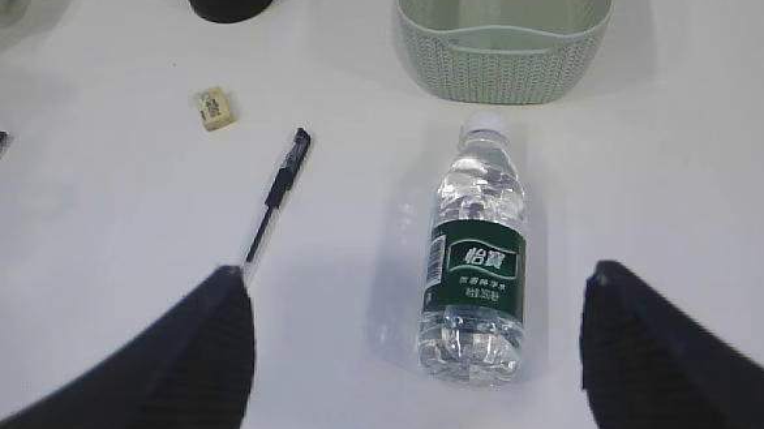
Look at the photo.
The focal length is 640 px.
forward distance from fingertips along the tool axis to the black pen @ (288, 171): 0.322 metres.
required lateral move for the black pen @ (288, 171): Left.
